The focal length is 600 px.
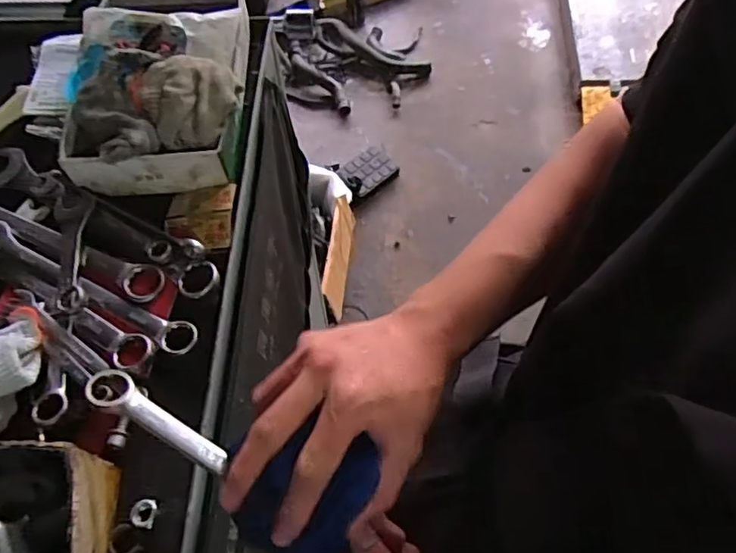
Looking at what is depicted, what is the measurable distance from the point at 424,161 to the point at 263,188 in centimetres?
126.1

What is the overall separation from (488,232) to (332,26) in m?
1.846

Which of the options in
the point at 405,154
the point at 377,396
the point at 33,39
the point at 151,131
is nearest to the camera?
the point at 377,396

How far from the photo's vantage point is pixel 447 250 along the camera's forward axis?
1677 mm

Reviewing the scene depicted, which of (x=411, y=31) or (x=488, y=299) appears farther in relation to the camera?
(x=411, y=31)

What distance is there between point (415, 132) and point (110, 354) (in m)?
1.521

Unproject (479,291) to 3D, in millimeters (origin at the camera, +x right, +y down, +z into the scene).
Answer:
(70, 9, 374)

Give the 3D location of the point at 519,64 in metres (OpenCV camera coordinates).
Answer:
(0.499, -0.695, 1.966)

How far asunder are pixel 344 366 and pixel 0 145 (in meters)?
0.446

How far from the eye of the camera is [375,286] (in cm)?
159.3

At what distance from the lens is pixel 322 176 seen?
4.819ft

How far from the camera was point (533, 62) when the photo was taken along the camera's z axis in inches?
77.64

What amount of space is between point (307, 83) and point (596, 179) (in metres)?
1.696

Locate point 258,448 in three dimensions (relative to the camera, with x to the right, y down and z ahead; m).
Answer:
(-0.059, 0.092, 0.320)

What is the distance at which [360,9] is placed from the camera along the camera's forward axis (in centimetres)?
208.8

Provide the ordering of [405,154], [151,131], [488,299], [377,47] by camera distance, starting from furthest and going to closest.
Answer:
[377,47] > [405,154] > [151,131] > [488,299]

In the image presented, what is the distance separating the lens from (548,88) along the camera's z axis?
1.930 meters

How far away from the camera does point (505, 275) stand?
1.235 feet

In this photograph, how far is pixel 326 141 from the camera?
1.884m

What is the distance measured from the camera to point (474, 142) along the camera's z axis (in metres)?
1.841

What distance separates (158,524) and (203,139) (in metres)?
0.305

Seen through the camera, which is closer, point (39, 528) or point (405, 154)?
point (39, 528)

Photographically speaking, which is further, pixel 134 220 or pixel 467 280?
pixel 134 220
